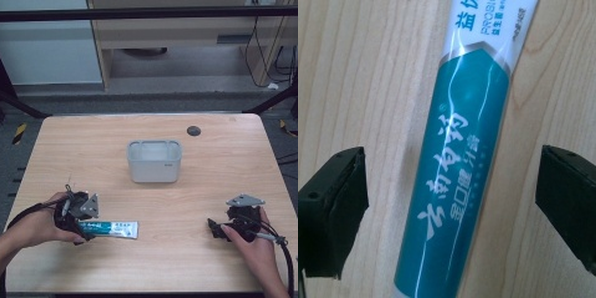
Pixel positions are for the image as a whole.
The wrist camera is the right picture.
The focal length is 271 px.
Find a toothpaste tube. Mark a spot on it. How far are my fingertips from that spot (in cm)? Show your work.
Where the fingertips would meet: at (447, 166), depth ≈ 11.4 cm
Toothpaste tube: at (453, 180), depth ≈ 11.3 cm
Ahead = object depth − fingertip depth = 11.3 − 11.4 = -0.1 cm
Right of the fingertips ≈ 0.2 cm
Down from the fingertips ≈ 0.6 cm
Straight-line distance = √(ahead² + right² + down²) = √((-0.1)² + 0.2² + 0.6²) = 0.6 cm
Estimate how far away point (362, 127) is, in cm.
14.5
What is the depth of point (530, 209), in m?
0.13
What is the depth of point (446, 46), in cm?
12.0
